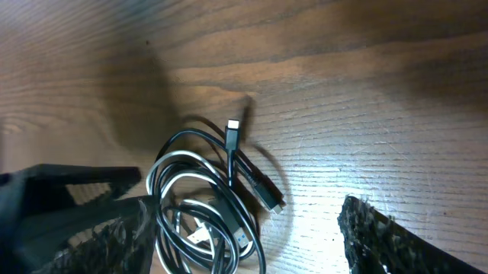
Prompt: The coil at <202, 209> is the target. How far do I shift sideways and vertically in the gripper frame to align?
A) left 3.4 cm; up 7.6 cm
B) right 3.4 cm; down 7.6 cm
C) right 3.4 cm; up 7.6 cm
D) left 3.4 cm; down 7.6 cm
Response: D)

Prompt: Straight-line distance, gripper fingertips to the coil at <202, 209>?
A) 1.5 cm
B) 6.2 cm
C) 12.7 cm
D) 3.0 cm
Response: C)

